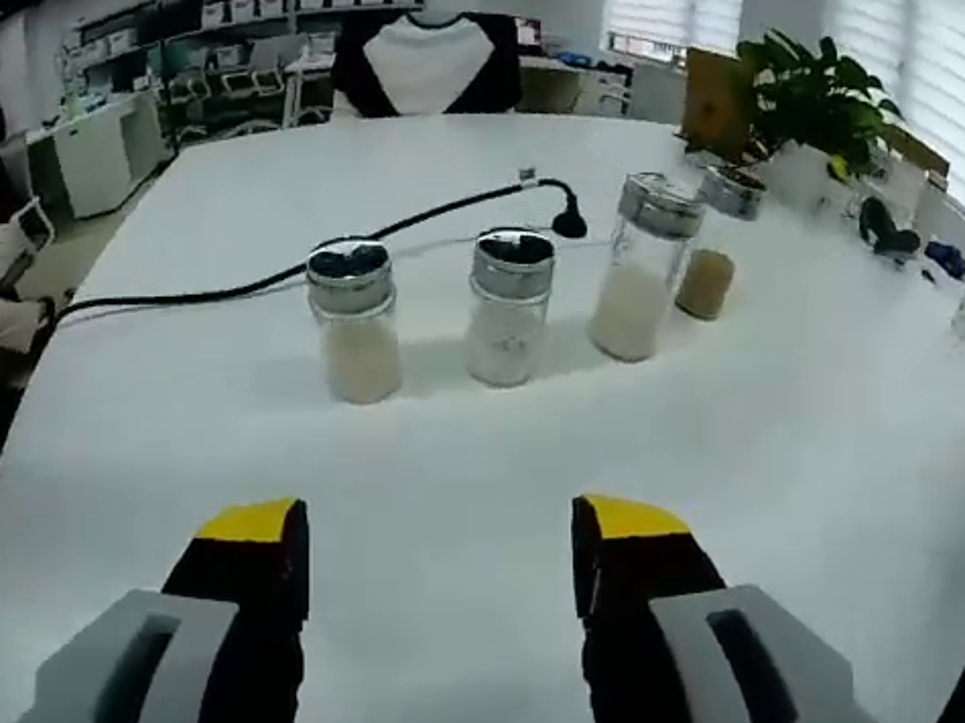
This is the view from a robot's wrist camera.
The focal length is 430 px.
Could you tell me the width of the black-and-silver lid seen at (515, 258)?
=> around 0.041m
